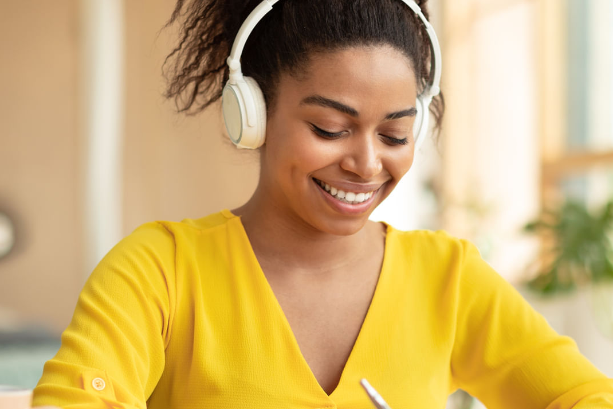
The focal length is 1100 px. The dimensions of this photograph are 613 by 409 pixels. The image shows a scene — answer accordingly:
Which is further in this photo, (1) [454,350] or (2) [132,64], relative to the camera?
(2) [132,64]

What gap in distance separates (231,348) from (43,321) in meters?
5.13

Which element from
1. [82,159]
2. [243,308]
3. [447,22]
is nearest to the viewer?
[243,308]

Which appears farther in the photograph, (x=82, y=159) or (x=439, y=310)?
(x=82, y=159)

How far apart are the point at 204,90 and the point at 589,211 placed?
3.61m

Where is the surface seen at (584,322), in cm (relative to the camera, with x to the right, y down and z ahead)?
(111, 47, 435)

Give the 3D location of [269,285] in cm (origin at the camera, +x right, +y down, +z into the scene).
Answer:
(-5, 10, 138)

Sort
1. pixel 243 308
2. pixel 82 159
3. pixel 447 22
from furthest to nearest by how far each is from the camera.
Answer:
pixel 447 22
pixel 82 159
pixel 243 308

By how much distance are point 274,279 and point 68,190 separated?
202 inches

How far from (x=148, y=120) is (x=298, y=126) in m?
5.10

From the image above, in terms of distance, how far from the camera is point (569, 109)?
6.31 meters

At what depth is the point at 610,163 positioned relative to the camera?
588 cm

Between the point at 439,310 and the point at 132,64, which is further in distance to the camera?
the point at 132,64

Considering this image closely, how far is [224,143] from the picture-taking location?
162 centimetres

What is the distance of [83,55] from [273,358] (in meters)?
5.13

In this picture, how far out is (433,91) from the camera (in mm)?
1465

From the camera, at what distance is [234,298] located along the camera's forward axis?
4.43ft

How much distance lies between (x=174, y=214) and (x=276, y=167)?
16.9ft

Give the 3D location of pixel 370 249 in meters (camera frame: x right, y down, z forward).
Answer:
(0.09, 0.06, 1.47)

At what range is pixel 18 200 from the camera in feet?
20.7

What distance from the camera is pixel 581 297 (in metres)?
4.41

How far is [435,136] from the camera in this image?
1.62 metres

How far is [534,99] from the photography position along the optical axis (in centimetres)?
662
